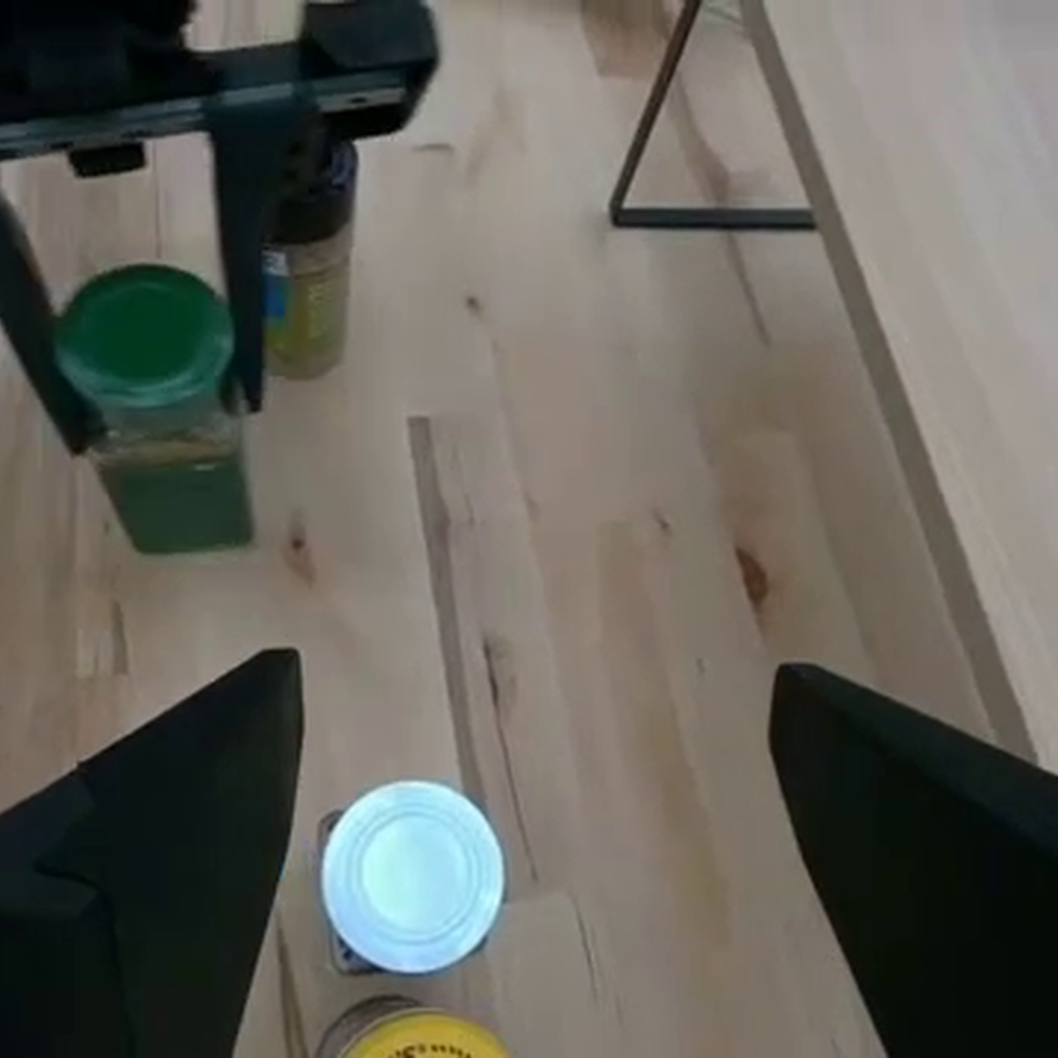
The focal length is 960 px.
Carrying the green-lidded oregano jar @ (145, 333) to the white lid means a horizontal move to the right in the frame.
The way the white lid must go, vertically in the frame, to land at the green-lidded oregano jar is up.
